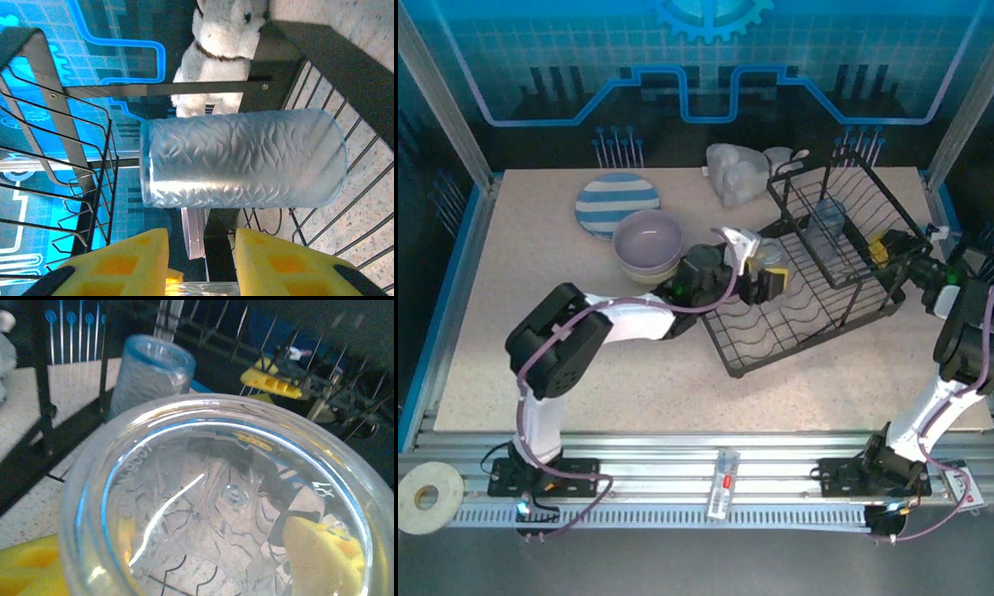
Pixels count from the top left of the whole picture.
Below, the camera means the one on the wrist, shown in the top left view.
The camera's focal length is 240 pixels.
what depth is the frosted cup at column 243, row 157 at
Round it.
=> 16 centimetres
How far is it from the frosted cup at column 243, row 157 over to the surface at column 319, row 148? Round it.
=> 6 centimetres
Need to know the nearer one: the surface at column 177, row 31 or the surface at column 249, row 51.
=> The surface at column 249, row 51
